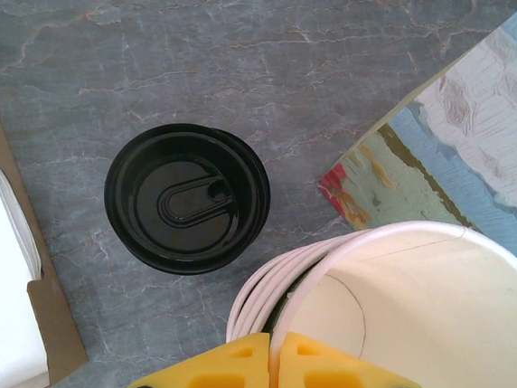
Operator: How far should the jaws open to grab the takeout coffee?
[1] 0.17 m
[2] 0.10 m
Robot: 2
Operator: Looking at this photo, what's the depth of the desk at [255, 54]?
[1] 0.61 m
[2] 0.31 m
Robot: 2
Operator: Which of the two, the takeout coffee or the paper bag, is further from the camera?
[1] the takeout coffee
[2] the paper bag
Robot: 1
